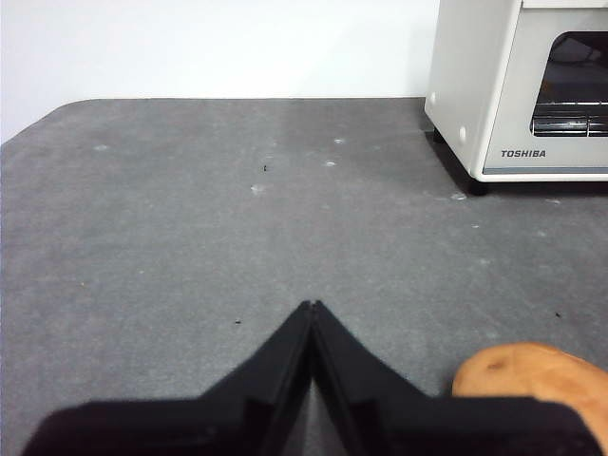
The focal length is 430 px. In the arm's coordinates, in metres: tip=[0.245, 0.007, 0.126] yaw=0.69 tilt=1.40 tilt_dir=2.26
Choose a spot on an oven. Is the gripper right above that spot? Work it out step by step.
Oven: at (475, 85)
Going straight down, the gripper lands: below the image
Offset right in the image: about 0.152 m
Offset up in the image: about 0.326 m
Image right, in the arm's axes = (cos(yaw), sin(yaw)) = (cos(0.69), sin(0.69)) = (0.771, 0.637)
Image up, in the arm's axes = (-sin(yaw), cos(yaw)) = (-0.637, 0.771)
Move = offset right * image right + offset up * image up = 0.152 * (0.771, 0.637) + 0.326 * (-0.637, 0.771) = (-0.090, 0.348) m
Goal = tip + move = (0.245, 0.007) + (-0.090, 0.348) = (0.155, 0.355) m
Distance to move = sqrt((-0.090)^2 + 0.348^2) = 0.359 m
Lined up (within 0.02 m)? 0.359 >= 0.02, so no
